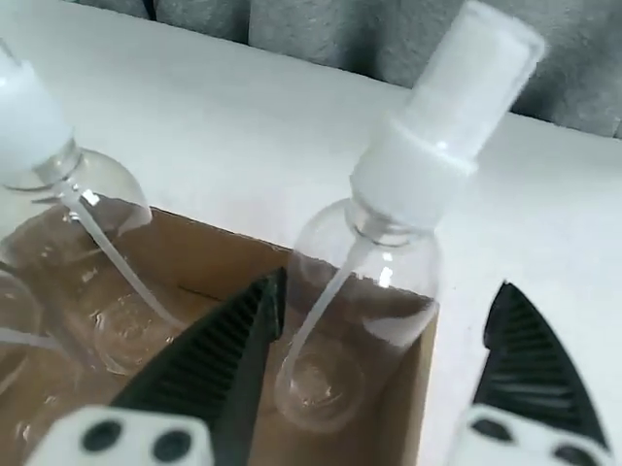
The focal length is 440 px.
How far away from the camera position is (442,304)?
8.56 inches

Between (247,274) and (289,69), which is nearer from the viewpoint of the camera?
(247,274)

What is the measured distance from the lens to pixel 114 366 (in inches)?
7.27

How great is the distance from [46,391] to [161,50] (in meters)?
0.262

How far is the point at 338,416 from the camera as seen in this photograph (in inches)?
7.09

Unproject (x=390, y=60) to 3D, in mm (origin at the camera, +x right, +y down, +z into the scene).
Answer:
(51, -125, 319)

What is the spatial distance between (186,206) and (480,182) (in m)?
0.179

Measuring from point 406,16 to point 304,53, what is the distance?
0.276 ft

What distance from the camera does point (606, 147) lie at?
0.309 metres

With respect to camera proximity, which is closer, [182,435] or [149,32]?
[182,435]

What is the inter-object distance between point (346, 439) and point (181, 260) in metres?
0.101

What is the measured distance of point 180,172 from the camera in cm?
25.9

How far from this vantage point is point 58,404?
0.572 feet

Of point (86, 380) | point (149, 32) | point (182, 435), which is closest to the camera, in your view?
point (182, 435)

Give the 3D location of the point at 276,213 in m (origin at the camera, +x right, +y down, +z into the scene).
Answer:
(-0.025, -0.011, 0.246)

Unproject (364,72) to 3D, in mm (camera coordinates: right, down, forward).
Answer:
(34, -124, 337)

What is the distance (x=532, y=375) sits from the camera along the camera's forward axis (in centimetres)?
8.8

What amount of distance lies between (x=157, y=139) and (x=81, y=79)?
89 millimetres

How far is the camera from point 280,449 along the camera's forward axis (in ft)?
0.569

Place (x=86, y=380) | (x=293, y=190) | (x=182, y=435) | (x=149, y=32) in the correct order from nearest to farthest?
(x=182, y=435) → (x=86, y=380) → (x=293, y=190) → (x=149, y=32)

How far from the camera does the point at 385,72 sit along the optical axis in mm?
329

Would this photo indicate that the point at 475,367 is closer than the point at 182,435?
No

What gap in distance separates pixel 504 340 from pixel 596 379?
13.8 centimetres
